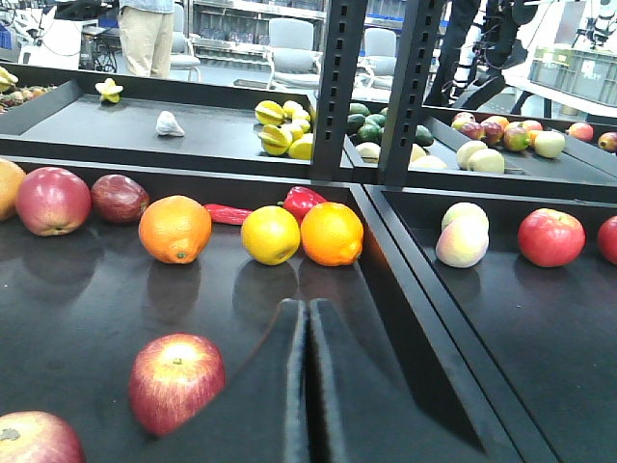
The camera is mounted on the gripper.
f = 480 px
Operator: Estimate the distance between the camera and the spot at pixel 76,145. Reply in plain English.
Robot: Close to 86.4 cm.
Operator: How much more distant than the spot at pixel 260,431 is the spot at pixel 434,204? Reply in plain English.
Robot: It's 79.7 cm deeper.
Operator: Looking at this photo, what's the depth of the spot at pixel 502,263? Reply in plain English.
Robot: 78.8 cm, roughly.
